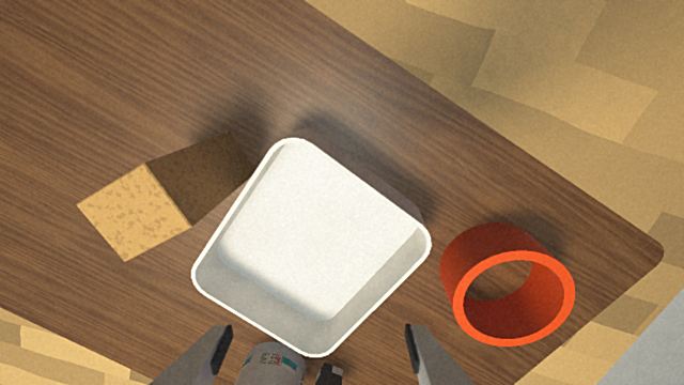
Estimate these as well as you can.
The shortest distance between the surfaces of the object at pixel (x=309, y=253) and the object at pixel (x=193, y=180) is 0.004 meters.
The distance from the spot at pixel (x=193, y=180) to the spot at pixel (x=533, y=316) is 0.288 meters.
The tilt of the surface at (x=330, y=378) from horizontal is 90 degrees.
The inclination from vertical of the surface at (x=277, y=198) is 90 degrees.
